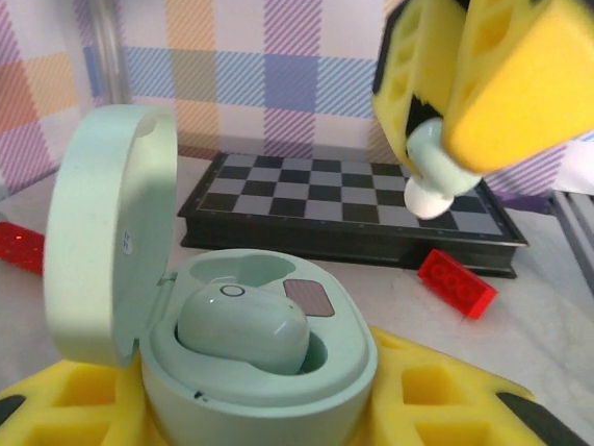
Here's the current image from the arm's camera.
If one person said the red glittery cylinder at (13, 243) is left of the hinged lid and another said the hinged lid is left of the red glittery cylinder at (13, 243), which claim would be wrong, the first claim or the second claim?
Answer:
the second claim
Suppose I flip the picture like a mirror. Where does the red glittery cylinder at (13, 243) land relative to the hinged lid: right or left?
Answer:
right
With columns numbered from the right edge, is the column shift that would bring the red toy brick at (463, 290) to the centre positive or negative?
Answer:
positive
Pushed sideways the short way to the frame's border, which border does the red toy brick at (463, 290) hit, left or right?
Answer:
right
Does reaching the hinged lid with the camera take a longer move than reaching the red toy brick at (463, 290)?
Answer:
no
